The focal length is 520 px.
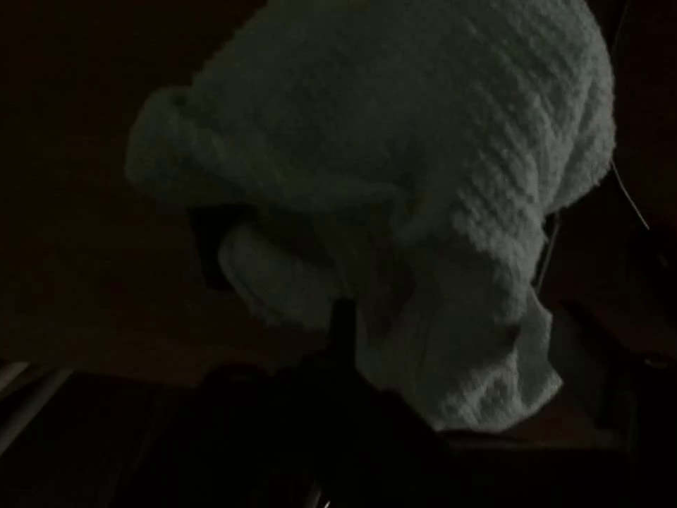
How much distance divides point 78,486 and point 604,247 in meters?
0.910

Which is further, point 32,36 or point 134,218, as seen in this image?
point 134,218

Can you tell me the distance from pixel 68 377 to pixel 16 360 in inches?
20.56

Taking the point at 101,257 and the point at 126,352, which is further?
the point at 126,352

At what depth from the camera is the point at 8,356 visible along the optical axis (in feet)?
1.754

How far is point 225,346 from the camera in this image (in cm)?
46.4

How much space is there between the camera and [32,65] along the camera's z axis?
0.319 m

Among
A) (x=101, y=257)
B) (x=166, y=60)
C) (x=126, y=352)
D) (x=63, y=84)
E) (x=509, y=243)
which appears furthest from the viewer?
(x=126, y=352)

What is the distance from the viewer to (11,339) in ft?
1.690

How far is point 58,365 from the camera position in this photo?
53.0 centimetres

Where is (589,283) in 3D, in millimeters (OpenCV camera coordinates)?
(171, 21, 346)

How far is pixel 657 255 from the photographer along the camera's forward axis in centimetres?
31.2

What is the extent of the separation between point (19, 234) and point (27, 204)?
0.122 ft

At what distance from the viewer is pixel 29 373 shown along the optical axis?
3.082 ft

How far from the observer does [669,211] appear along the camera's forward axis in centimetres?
30.1

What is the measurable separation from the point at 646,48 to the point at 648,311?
187 millimetres

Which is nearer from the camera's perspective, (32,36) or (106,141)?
(32,36)

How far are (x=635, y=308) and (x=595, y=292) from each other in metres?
0.032

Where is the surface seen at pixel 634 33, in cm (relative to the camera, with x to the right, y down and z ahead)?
(14.4, -10.7, 24.6)

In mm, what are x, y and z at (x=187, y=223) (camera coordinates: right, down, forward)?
(-108, -22, 379)

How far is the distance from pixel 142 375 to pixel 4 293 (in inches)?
5.52

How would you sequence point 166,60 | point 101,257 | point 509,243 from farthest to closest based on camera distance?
point 101,257, point 166,60, point 509,243

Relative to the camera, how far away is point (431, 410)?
16.4 cm
